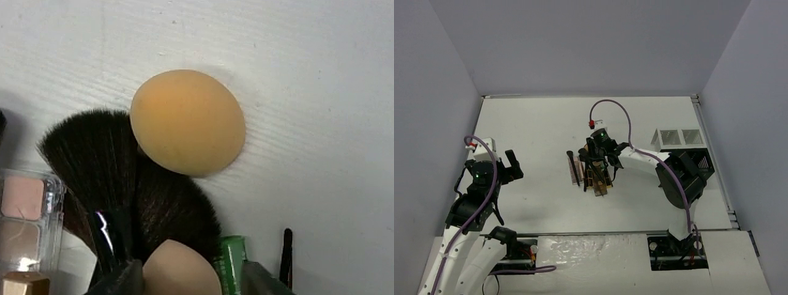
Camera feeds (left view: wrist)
(1) Along the direction of approach, how far does the rounder orange-tan sponge seen at (187, 122) lie ahead of the tips?
Options: 4 centimeters | 7 centimeters
Solution: 4 centimeters
